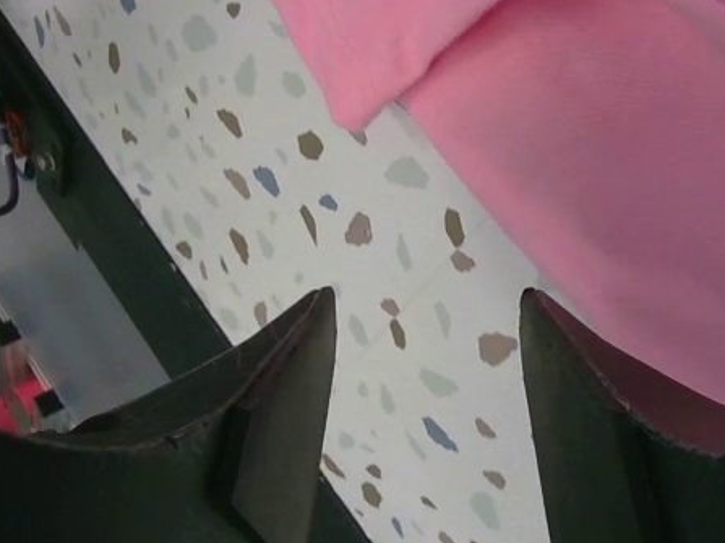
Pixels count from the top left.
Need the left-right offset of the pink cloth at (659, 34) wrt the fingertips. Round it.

5 centimetres to the right

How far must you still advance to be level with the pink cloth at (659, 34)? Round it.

5 centimetres

